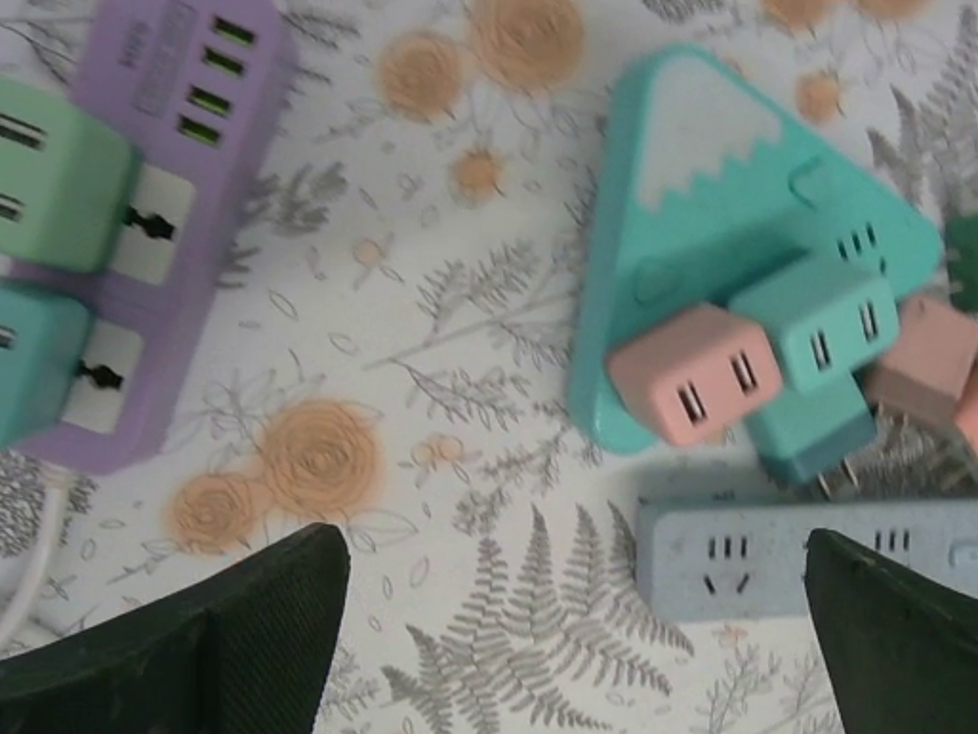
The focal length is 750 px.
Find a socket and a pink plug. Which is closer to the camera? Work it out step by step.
Socket: at (715, 561), depth ≈ 28.4 cm
Pink plug: at (691, 378), depth ≈ 21.5 cm
Compare the depths: 21.5 < 28.4
Answer: pink plug
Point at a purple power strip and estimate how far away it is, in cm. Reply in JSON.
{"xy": [164, 44], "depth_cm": 22.0}
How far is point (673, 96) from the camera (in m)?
0.23
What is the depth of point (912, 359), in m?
0.29
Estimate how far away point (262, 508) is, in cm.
27.5
